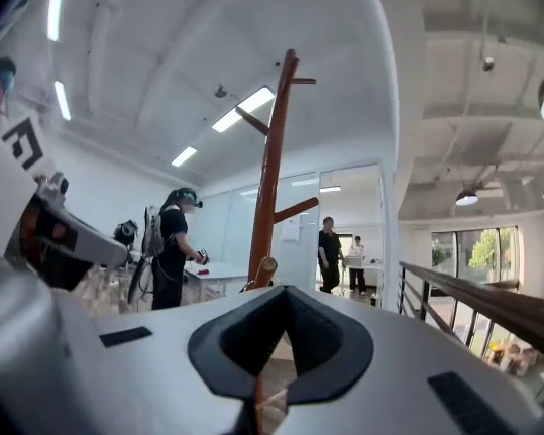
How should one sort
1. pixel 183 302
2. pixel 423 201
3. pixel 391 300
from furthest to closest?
pixel 423 201 > pixel 183 302 > pixel 391 300

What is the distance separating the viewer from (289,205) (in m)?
2.54

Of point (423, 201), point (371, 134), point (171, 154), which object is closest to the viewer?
point (371, 134)

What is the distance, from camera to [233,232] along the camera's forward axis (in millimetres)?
3331

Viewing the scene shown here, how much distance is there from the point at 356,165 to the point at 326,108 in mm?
1280

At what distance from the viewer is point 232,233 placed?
3.35 m

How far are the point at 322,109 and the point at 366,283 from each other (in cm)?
428.6

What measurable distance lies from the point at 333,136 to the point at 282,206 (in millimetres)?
1482

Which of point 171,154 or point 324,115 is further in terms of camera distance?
point 171,154

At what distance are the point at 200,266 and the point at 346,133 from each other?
2863 millimetres

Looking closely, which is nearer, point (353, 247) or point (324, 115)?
point (324, 115)

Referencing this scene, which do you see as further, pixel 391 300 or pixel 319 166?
pixel 319 166

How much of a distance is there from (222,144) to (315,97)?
2.51m

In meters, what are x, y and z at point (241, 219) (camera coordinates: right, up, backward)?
(-0.651, -0.045, -3.261)

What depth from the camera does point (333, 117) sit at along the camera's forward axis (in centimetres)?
225.9

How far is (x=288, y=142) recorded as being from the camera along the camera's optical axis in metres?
2.84

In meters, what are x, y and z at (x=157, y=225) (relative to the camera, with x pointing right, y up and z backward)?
(-0.948, -0.072, -1.126)

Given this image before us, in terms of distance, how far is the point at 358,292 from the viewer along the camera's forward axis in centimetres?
347.9

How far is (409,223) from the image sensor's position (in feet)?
10.24

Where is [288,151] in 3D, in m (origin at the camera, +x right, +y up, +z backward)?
(0.301, 1.276, -2.798)

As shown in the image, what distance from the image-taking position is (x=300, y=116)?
8.340ft

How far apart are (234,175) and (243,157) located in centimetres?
50.3

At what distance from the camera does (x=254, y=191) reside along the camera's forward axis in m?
3.19
